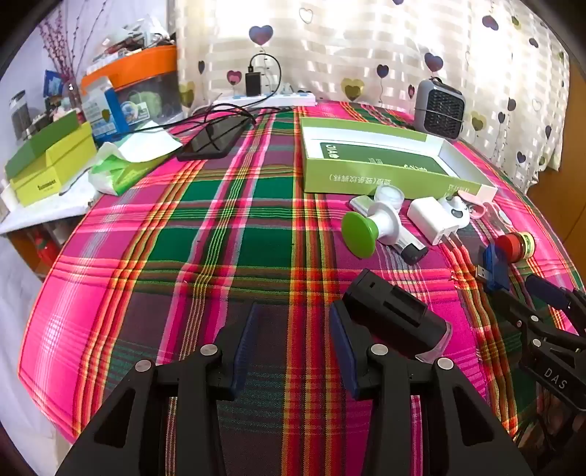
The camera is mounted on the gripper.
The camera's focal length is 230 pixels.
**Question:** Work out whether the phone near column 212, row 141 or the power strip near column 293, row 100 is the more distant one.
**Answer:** The power strip is farther.

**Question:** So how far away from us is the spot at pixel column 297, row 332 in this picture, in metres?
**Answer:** It's 0.118 m away.

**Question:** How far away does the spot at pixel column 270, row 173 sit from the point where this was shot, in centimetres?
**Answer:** About 22.8 cm from the camera.

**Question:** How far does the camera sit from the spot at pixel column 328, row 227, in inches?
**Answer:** It's roughly 6.8 in from the lens.

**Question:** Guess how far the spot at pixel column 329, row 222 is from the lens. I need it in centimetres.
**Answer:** Its depth is about 17.8 cm.

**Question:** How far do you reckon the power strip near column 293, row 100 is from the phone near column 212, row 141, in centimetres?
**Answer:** Around 29.0 cm.

